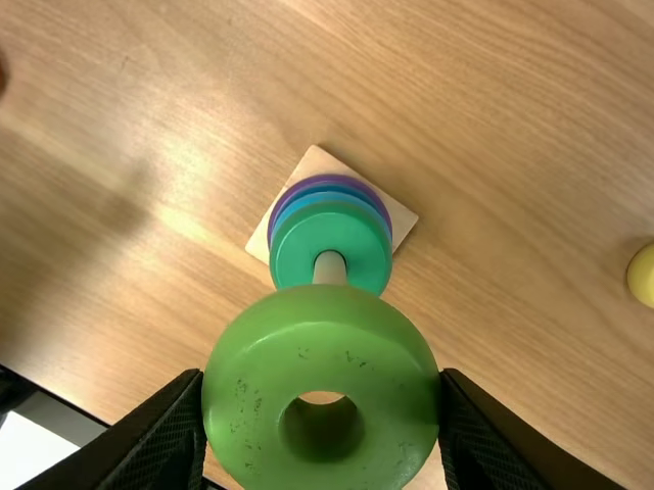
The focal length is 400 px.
3D dist point (x=109, y=144) to point (x=51, y=446): 0.268 meters
point (x=322, y=119) depth estimate: 0.265 meters
depth reading for point (x=38, y=22): 0.257 meters
point (x=134, y=49) camera range: 0.259 meters
lens-to-point (x=145, y=319) distance: 0.301 meters
d(point (x=145, y=319), point (x=134, y=49)): 0.191 meters
point (x=51, y=446) vs point (x=109, y=144) nearer camera: point (x=109, y=144)
